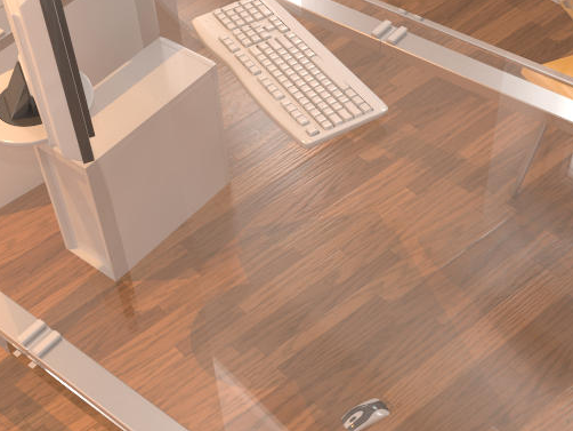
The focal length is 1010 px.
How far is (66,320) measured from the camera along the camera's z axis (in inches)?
64.8

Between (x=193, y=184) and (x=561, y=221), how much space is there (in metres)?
0.64

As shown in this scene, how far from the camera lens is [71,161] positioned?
6.27 feet

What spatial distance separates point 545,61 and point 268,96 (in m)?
1.50

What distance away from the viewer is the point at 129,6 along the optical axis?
224 cm

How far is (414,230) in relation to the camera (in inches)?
68.9

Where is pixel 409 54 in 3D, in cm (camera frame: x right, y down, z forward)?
(24, -32, 207)

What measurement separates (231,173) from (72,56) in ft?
1.16

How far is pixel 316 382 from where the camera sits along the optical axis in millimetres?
1542

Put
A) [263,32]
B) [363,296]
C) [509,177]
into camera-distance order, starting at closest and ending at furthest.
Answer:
[363,296] < [509,177] < [263,32]

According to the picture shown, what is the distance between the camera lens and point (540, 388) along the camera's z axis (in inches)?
59.9

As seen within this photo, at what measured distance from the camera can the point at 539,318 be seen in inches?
63.4

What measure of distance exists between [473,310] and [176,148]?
0.65m

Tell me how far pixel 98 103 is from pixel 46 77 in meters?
0.33

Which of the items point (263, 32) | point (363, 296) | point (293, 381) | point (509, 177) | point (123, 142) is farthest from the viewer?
point (263, 32)

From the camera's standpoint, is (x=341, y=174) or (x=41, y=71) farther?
(x=341, y=174)

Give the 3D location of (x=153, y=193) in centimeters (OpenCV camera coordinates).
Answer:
(-24, -4, 184)

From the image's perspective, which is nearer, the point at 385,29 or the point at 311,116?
the point at 311,116

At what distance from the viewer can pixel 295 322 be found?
63.9 inches

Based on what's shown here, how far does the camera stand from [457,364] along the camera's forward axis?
156 centimetres

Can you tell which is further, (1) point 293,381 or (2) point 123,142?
(2) point 123,142

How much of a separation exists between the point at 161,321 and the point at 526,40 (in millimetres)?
2031

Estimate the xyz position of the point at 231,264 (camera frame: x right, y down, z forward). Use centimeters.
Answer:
(-9, 8, 171)
